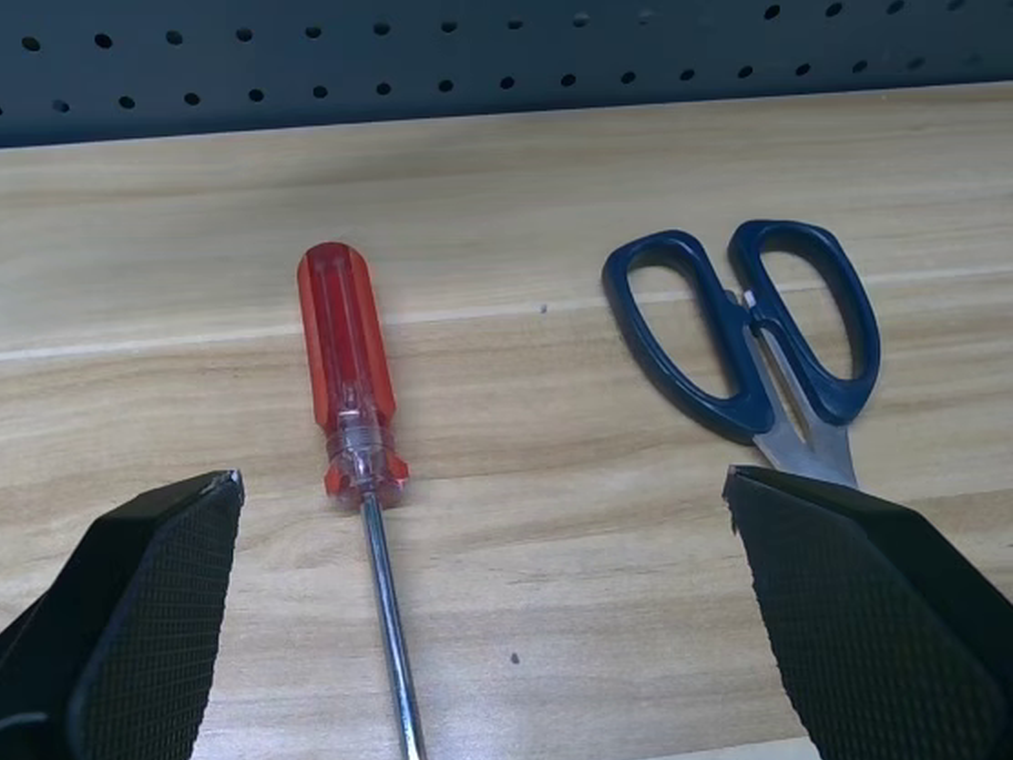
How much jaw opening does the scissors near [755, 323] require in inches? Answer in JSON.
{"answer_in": 3.4}
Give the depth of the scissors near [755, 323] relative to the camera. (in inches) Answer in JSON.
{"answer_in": 9.5}
